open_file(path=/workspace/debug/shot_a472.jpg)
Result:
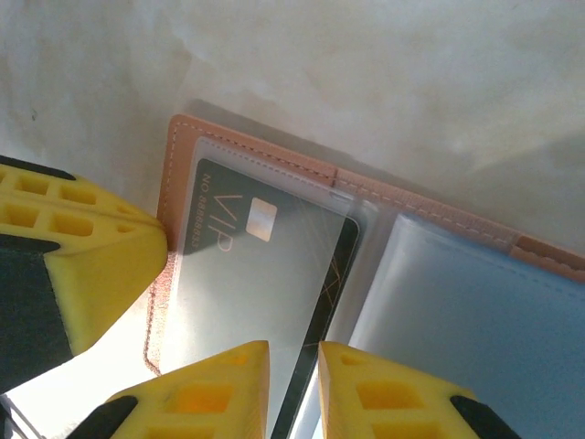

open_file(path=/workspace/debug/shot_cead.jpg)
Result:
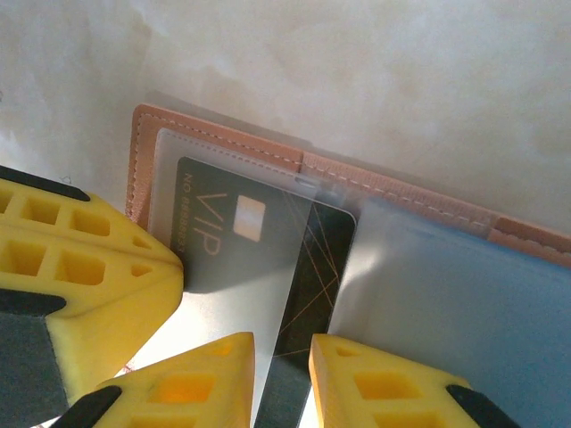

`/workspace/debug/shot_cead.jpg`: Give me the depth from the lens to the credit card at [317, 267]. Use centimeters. 8.7cm
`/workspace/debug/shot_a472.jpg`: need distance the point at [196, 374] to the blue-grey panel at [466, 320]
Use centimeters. 5.8cm
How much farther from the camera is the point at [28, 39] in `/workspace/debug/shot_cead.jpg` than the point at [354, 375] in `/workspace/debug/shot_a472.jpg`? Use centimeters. 6.8cm
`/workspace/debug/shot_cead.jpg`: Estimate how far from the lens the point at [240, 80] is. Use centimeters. 9.3cm
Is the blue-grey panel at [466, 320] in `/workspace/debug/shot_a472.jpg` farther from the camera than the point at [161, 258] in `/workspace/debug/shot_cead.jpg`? Nope
